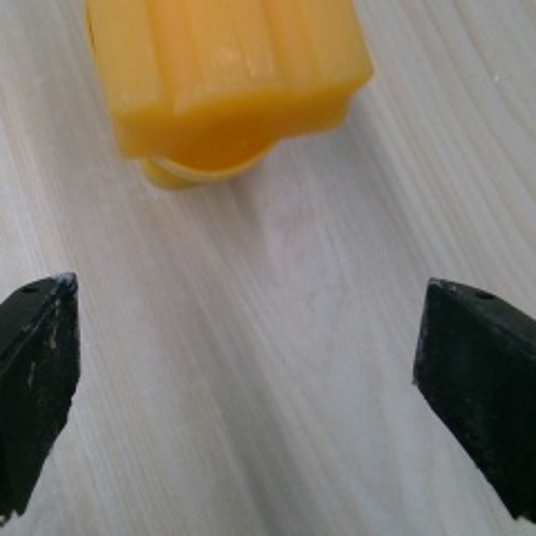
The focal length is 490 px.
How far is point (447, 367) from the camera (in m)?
0.09
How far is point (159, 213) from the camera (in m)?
0.21
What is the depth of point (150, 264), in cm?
20.0
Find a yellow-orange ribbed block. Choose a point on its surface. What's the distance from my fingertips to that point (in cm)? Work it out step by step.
Where the fingertips would meet: at (238, 296), depth ≈ 11.2 cm
Yellow-orange ribbed block: at (231, 74), depth ≈ 12.4 cm
Forward = object depth - fingertip depth = 12.4 - 11.2 = 1.2 cm
Right of the fingertips ≈ -0.1 cm
Down from the fingertips ≈ -5.6 cm
Distance = √(forward² + right² + down²) = √(1.2² + (-0.1)² + (-5.6)²) = 5.7 cm
